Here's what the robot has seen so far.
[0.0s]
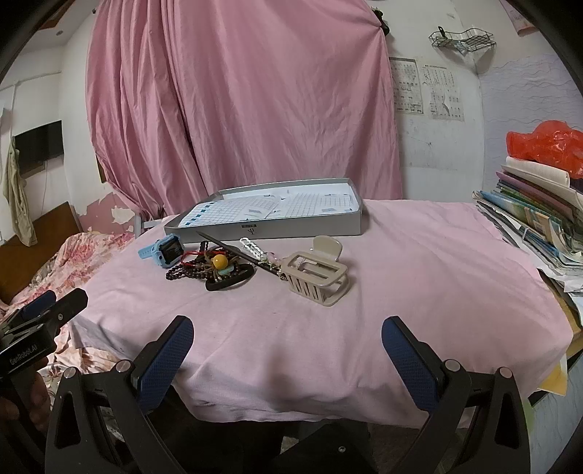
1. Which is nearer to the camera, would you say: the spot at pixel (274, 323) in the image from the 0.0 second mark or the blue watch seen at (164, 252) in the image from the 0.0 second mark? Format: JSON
{"estimate": "spot at pixel (274, 323) in the image from the 0.0 second mark"}
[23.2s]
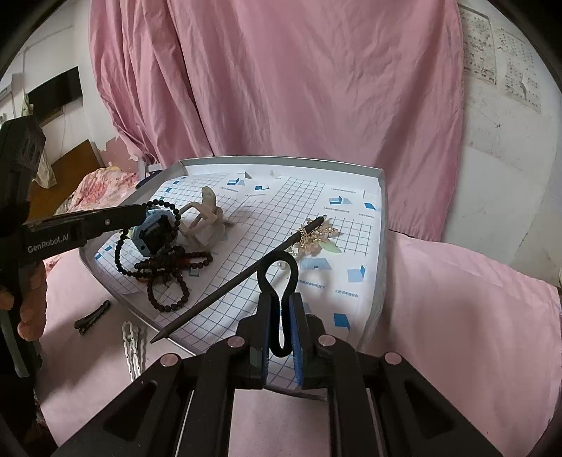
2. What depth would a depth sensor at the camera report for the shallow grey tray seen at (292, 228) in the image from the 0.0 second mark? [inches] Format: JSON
{"estimate_in": 12.8}
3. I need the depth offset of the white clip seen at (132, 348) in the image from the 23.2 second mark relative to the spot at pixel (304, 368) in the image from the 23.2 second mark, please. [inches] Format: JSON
{"estimate_in": 2.7}
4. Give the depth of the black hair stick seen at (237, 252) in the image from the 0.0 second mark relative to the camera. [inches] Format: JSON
{"estimate_in": 10.9}
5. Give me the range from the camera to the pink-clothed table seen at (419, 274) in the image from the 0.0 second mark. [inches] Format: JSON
{"estimate_in": 8.5}
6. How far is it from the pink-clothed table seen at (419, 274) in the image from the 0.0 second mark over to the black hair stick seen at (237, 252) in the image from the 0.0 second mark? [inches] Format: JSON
{"estimate_in": 8.6}
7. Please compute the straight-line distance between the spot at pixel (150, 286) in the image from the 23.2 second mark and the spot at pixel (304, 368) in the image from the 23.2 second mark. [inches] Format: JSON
{"estimate_in": 6.6}
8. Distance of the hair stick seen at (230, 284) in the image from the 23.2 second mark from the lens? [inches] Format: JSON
{"estimate_in": 5.6}
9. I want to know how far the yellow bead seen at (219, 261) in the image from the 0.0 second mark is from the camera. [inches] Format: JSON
{"estimate_in": 9.7}
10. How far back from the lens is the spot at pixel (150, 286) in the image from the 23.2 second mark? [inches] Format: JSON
{"estimate_in": 6.9}
